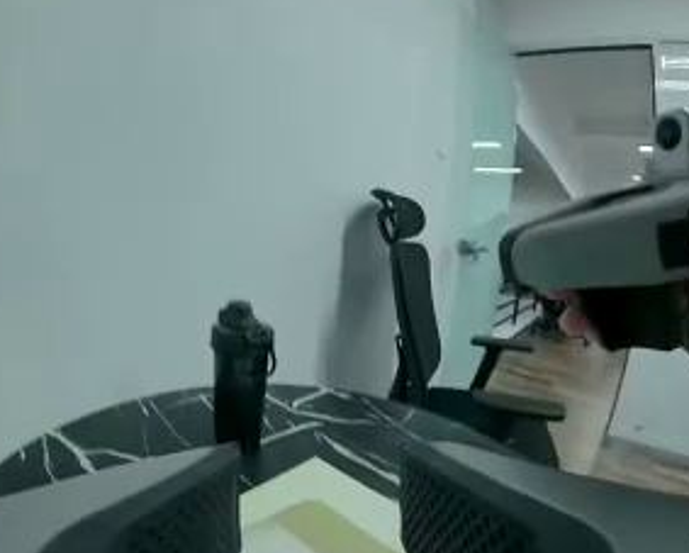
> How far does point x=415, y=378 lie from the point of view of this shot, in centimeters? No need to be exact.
That's 107 centimeters.
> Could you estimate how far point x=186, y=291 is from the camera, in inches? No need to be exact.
Its depth is about 32 inches.
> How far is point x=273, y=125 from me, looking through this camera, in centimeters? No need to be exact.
Its depth is about 94 centimeters.
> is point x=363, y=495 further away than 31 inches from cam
No.
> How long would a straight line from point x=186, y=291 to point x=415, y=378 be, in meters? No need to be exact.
Looks like 0.69 meters.
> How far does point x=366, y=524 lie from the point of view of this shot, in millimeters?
Somewhere near 341 millimeters.
